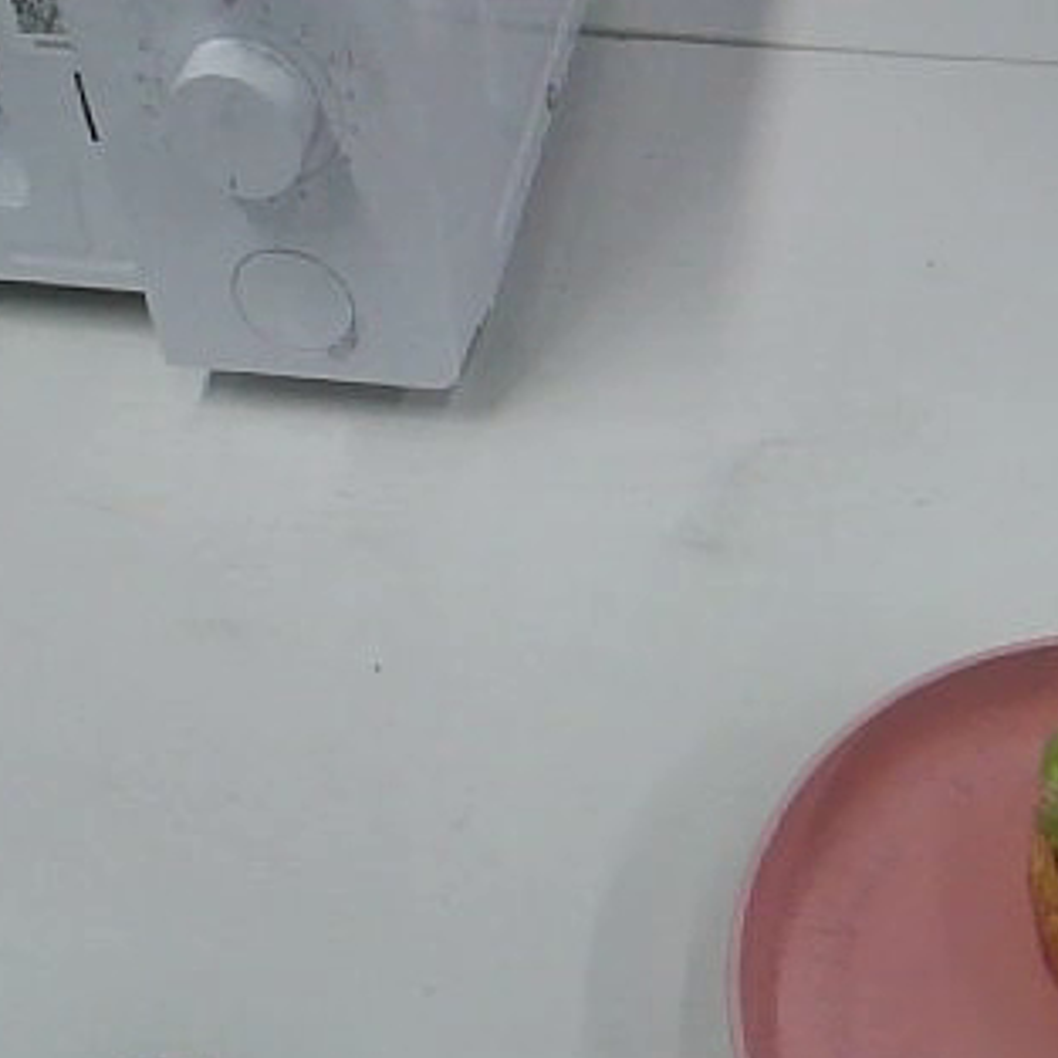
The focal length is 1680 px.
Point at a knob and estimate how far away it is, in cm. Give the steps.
Position in the image: (245, 116)
Edges: (201, 167), (289, 64)
Size in pixels = sqrt((289 - 201)**2 + (167 - 64)**2) = 135 px
Physical size ~ 3.6 cm
Distance from the camera = focal length * physical size / size in pixels = 1680 * 3.6 / 135 = 44.8 cm
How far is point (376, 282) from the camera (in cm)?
48.8
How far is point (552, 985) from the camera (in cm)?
39.8
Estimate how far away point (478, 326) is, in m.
0.561
